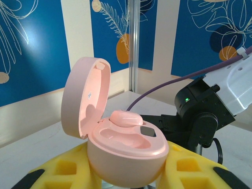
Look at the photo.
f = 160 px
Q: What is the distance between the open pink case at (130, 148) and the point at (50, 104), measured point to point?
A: 619 millimeters
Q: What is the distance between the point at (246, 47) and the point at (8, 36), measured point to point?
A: 800 millimeters
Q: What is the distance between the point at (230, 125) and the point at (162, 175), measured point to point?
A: 674 millimeters
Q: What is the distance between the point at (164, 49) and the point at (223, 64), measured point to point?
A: 583 millimeters
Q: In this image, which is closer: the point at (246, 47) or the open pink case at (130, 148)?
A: the open pink case at (130, 148)
